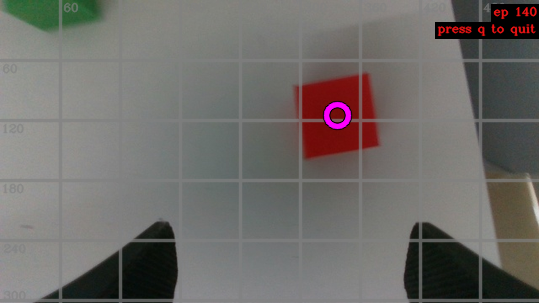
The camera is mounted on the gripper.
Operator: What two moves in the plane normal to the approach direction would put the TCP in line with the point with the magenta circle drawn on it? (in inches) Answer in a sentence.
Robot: To aim the arm at the point with the magenta circle drawn on it, jog it 1.5 in to the right and 0.4 in up.
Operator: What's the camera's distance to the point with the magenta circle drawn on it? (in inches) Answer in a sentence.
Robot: The distance between the lens and the point with the magenta circle drawn on it is 9.5 in.
